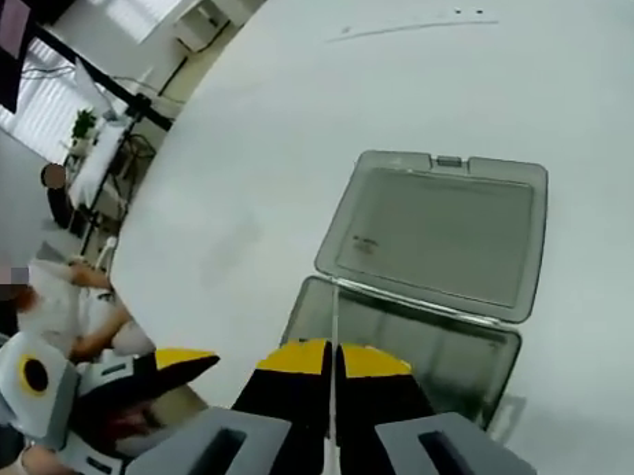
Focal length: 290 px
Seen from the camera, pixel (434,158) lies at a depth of 213mm.
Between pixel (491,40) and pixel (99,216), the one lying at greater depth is pixel (99,216).
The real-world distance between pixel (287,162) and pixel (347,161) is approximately 87mm.
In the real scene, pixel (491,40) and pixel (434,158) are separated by 213mm, point to point.
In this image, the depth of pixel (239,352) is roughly 291mm.
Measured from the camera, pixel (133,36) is 2986mm away.
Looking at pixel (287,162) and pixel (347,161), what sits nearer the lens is pixel (347,161).
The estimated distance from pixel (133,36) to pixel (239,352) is 4986mm.
